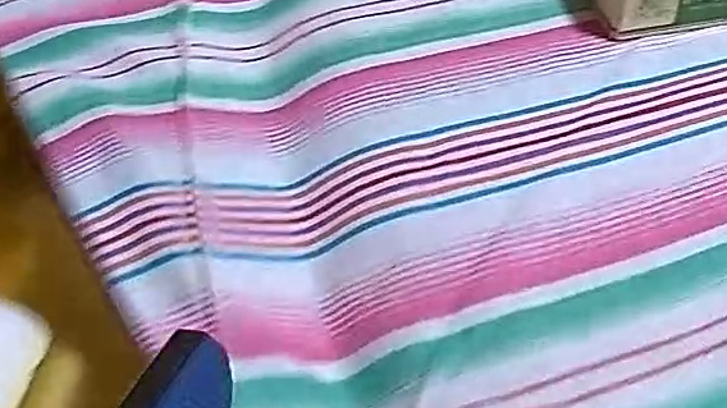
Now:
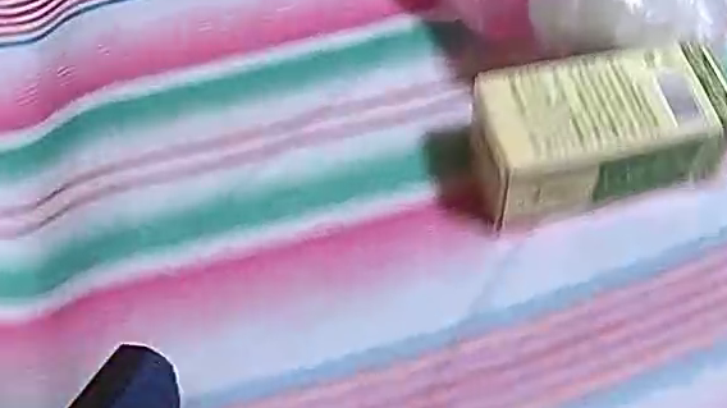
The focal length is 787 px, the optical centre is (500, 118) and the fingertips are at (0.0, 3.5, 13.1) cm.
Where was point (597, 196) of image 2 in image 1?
[679, 19]
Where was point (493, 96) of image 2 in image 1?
out of view
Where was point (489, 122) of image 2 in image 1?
out of view
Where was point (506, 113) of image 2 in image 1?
out of view
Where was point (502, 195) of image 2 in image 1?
[620, 5]
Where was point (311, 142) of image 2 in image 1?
out of view
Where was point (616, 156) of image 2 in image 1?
out of view
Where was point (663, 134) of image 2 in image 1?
out of view
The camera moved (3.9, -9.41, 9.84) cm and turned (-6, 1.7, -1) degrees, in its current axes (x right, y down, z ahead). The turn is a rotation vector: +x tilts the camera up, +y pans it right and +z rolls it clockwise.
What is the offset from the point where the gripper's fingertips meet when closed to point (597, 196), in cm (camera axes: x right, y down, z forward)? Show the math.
Same point in image 1: (679, 19)
Lens distortion: small
Without the rotation = (679, 19) rotated by (6, -1.7, 1) degrees = (660, -62)
Parallax in y = -62 - 196 = -258 px
Pixels from centre = -62 - 118 = -180 px
Depth = (focal length × move down - pixels from centre × move ahead) / parallax = (787 × (-9.41) - (-180) × 9.84) / (-258) = (-7405.67 - (-1771.2)) / (-258) = -5634.47 / (-258) = 21.8 cm
Right of the camera = (x - centre x) × depth / focal length = (597 - 500) × 21.8 / 787 = 2.7 cm
Down from the camera = (y - centre y) × depth / focal length = (196 - 118) × 21.8 / 787 = 2.2 cm
Offset = (right, down, depth) - fingertips = (2.7, 2.2, 21.8) - (0.0, 3.5, 13.1) = (2.7, -1.3, 8.7) cm
If I closed now, would that point be between the fingertips? no
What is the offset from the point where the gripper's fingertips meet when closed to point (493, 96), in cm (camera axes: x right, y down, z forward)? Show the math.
Same point in image 1: out of view, so can't triangulate
Depth by eye ≈ 20.3 cm
Right of the camera = (x - centre x) × depth / focal length = (493 - 500) × 20.3 / 787 = -0.2 cm
Down from the camera = (y - centre y) × depth / focal length = (96 - 118) × 20.3 / 787 = -0.6 cm
Offset = (right, down, depth) - fingertips = (-0.2, -0.6, 20.3) - (0.0, 3.5, 13.1) = (-0.2, -4.1, 7.2) cm
If I closed now, would that point be between the fingertips? no
